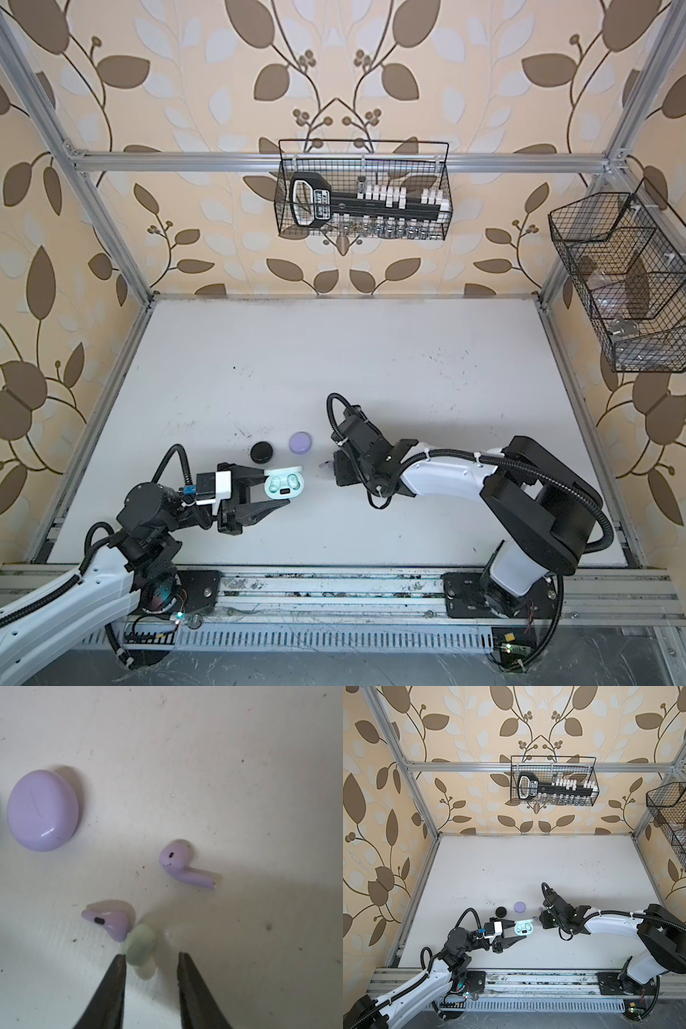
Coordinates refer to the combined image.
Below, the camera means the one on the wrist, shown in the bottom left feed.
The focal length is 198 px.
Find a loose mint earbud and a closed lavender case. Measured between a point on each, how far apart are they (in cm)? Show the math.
Loose mint earbud: at (140, 944), depth ≈ 10.8 cm
Closed lavender case: at (42, 810), depth ≈ 11.7 cm
Offset in the image plane ≈ 9.1 cm
Depth offset = 11.7 - 10.8 = 0.9 cm
Straight-line distance = √(offset in the image plane² + depth offset²) = √(9.1² + 0.9²) = 9.1 cm
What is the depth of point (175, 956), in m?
0.111
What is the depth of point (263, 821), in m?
0.100
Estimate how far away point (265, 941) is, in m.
0.098
